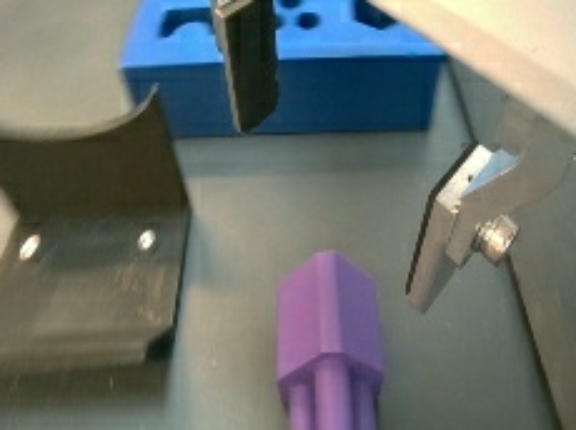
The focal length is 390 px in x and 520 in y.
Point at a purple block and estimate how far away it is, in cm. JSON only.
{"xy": [331, 351], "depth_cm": 16.9}
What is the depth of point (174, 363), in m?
0.22
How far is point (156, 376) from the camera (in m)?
0.22
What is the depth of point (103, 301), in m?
0.23
